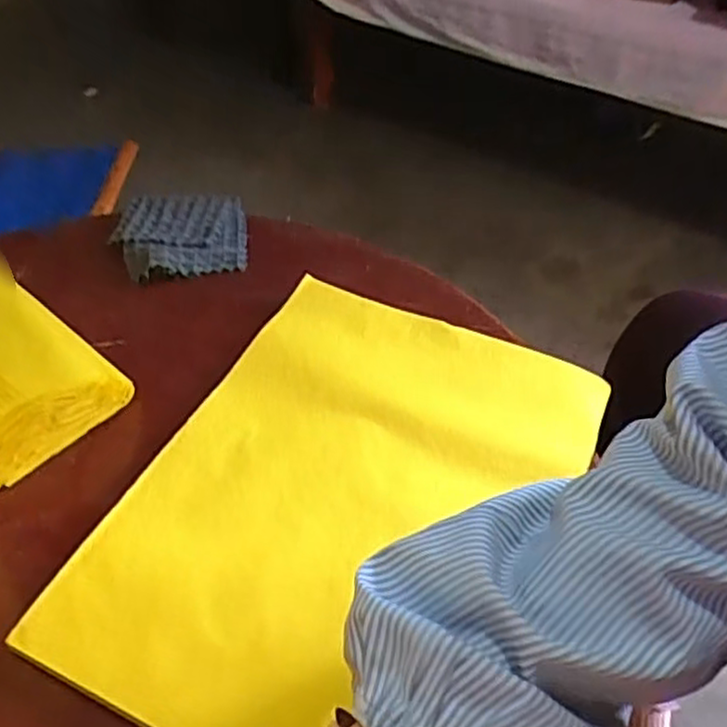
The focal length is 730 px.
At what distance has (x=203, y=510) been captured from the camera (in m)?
0.474

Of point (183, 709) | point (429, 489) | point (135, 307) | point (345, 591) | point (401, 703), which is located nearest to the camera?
point (401, 703)

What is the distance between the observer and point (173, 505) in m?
0.476

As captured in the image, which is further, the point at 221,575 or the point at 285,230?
the point at 285,230

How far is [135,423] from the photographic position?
1.882ft

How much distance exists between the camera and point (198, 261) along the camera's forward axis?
676 millimetres

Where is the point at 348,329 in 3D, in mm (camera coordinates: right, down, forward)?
(-13, -28, 598)

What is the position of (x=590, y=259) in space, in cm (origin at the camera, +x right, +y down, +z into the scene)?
(45.8, -21.1, 147.5)

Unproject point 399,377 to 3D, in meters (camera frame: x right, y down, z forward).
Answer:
(0.027, 0.011, 0.554)

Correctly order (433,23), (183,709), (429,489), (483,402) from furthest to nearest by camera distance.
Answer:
(433,23) → (483,402) → (429,489) → (183,709)

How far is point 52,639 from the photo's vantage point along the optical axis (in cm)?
41.8

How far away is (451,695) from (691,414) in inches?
5.92

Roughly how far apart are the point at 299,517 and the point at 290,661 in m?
0.094

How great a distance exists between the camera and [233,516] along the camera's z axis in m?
0.472

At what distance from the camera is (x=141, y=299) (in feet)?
2.084

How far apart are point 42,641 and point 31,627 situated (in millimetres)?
12

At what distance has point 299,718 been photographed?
0.387 meters

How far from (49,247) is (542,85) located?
1043mm

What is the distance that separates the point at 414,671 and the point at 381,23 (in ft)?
5.156

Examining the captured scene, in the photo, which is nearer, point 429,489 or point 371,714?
point 371,714

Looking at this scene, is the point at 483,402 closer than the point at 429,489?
No

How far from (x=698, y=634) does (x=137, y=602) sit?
302 mm

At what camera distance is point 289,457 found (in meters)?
0.507
